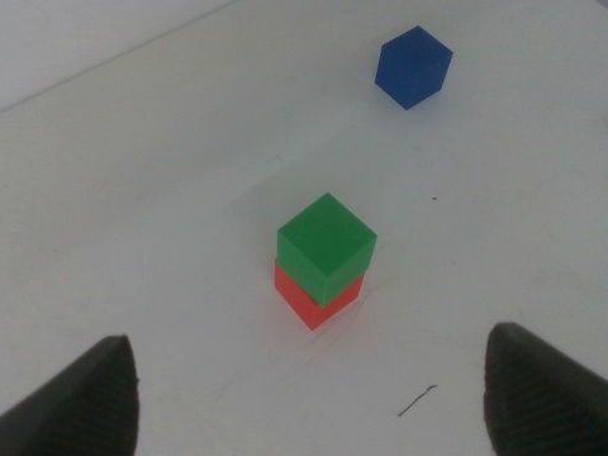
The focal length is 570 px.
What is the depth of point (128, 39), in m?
0.61
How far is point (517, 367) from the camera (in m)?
0.10
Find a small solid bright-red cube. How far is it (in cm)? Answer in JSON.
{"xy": [314, 314], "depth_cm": 44.2}
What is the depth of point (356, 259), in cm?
39.3
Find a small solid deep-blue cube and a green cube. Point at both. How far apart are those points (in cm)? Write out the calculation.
Small solid deep-blue cube: pixel (416, 57), depth ≈ 57.8 cm
Green cube: pixel (326, 240), depth ≈ 38.6 cm
Offset across the image ≈ 20.6 cm
Depth offset = 57.8 - 38.6 = 19.2 cm
Straight-line distance = sqrt(offset across the image^2 + depth offset^2) = sqrt(20.6^2 + 19.2^2) = 28.2 cm
